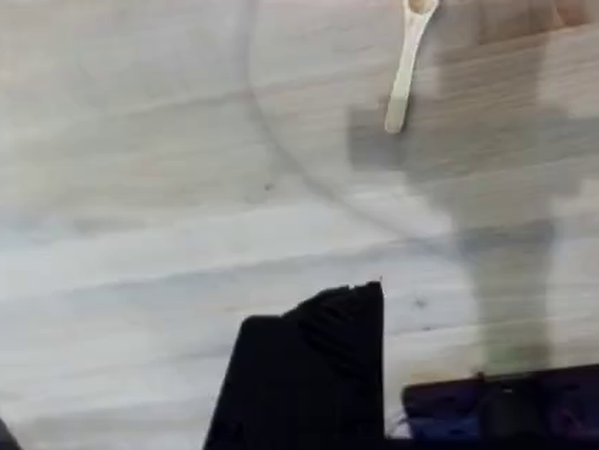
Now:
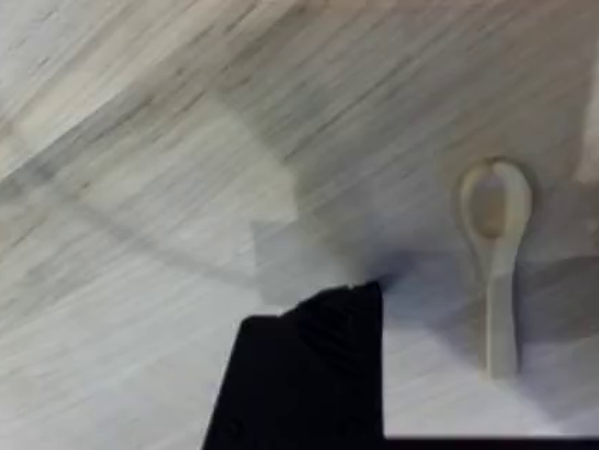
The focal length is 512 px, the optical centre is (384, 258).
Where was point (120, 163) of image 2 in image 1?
out of view
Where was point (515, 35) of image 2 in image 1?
out of view
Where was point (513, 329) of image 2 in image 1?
[409, 94]
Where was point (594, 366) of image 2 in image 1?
[448, 143]
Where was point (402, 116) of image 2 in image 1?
out of view
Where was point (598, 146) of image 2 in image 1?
out of view
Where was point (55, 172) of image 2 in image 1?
out of view
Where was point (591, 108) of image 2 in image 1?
out of view
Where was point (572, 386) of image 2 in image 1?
[432, 155]
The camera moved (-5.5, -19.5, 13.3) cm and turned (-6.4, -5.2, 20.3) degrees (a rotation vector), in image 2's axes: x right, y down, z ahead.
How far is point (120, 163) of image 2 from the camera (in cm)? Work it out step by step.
Match in image 1: out of view, so can't triangulate
Depth by eye ≈ 17.7 cm
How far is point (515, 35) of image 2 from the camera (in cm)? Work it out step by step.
Match in image 1: out of view, so can't triangulate
Depth by eye ≈ 15.7 cm
